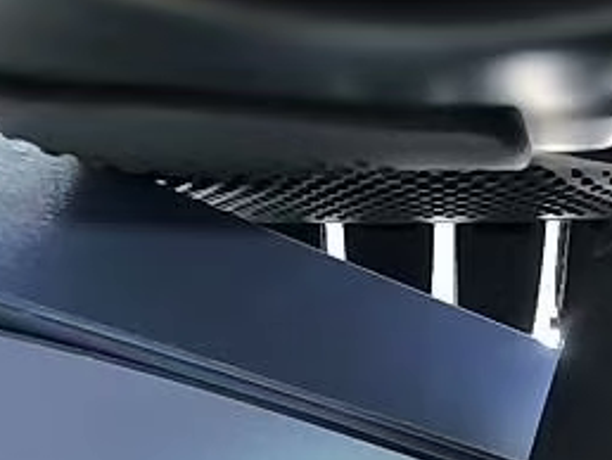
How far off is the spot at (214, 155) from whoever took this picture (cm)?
roughly 7.6 centimetres
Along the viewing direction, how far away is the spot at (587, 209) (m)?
roughly 0.096 metres
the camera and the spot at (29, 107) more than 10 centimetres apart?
no
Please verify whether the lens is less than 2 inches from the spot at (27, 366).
no
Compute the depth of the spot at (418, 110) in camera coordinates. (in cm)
roughly 6.3 centimetres
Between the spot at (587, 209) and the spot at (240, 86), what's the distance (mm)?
roughly 54 millimetres
